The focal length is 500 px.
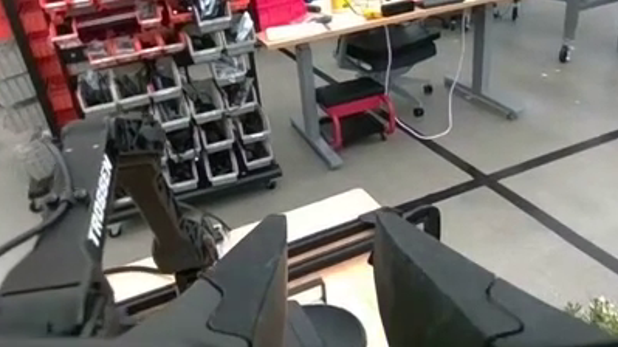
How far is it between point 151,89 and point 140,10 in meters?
0.36

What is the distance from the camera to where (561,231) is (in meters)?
2.18

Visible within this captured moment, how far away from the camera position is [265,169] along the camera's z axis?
2.64 metres

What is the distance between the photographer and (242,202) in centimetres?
258.0

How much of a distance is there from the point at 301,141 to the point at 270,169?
0.48m

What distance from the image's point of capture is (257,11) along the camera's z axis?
95.10 inches

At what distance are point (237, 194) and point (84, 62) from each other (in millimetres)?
994

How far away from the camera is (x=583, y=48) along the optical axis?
383.5 cm

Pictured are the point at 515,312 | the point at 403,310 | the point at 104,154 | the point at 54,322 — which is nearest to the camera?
the point at 515,312

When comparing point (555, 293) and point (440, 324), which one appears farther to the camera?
point (555, 293)

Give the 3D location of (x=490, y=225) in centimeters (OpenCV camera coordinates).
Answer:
(79.2, 22.5, 226.5)

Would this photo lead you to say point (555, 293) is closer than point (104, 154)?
No

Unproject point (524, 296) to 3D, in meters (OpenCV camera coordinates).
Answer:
(0.029, 0.017, 0.070)

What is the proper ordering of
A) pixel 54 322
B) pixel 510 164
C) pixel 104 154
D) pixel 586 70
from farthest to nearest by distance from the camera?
pixel 586 70 → pixel 510 164 → pixel 104 154 → pixel 54 322

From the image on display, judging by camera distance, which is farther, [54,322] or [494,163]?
[494,163]

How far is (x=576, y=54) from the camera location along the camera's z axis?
3.76 meters

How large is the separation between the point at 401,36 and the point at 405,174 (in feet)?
3.00

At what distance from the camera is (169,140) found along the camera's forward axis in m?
2.44

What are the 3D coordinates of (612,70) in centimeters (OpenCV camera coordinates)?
(205.1, -70.3, 346.5)

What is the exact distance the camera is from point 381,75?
9.695ft

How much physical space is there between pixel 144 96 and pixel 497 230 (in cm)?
168.3

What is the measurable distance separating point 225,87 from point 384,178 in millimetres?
944

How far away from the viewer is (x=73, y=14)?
204.3cm
